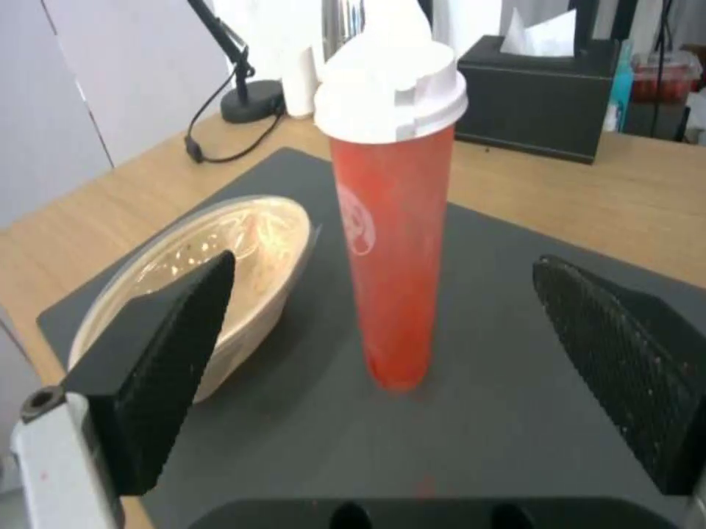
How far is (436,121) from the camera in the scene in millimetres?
180

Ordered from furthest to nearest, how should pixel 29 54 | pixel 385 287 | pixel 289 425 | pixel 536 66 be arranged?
pixel 29 54 > pixel 536 66 > pixel 289 425 > pixel 385 287

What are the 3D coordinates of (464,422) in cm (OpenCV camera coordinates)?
(8.4, 9.2, 27.0)

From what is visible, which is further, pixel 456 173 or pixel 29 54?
pixel 29 54

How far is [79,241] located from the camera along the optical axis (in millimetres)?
507

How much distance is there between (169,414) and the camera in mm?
83

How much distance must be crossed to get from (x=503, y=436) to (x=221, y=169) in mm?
532

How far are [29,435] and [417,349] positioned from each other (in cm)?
23.6

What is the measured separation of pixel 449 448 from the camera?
25.8cm

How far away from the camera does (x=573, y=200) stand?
44.4 cm

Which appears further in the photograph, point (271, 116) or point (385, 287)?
point (271, 116)

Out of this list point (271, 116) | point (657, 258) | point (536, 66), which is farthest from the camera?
point (271, 116)

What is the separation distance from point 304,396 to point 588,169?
1.472 feet

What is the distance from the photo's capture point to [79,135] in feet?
3.226

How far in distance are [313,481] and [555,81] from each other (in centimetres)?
48.0

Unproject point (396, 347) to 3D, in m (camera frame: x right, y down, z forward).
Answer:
(0.032, 0.048, 0.265)

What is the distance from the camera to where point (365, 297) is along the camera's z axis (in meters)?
0.252

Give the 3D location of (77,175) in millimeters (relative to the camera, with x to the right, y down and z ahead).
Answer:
(-784, -183, 1005)

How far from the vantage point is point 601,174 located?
0.476 meters

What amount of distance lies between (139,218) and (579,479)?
0.579 m

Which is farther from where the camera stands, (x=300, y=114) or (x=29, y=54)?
(x=29, y=54)

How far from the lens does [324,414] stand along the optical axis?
11.31 inches

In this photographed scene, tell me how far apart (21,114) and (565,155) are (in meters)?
1.216
